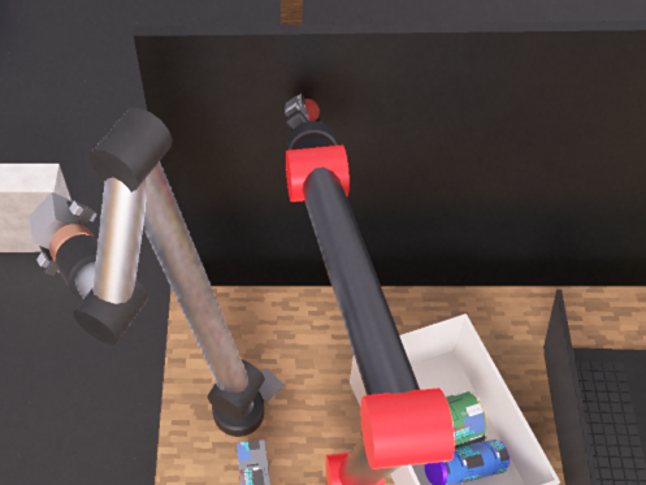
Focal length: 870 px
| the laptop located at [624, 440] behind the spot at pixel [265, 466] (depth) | 0.8 ft |
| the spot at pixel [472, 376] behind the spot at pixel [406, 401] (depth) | 2.3 ft |
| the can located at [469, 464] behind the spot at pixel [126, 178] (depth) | 1.3 ft |
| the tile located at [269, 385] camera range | 4.9 ft |
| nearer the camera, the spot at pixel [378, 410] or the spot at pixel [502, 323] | The spot at pixel [378, 410] |
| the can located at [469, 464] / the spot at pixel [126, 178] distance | 2.4 ft |
